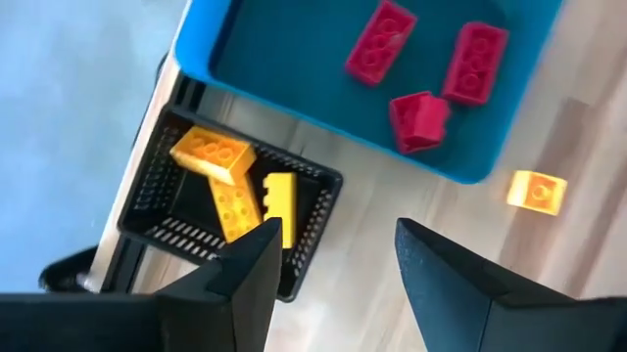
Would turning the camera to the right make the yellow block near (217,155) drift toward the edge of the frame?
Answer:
yes
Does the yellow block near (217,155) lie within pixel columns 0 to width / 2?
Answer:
yes
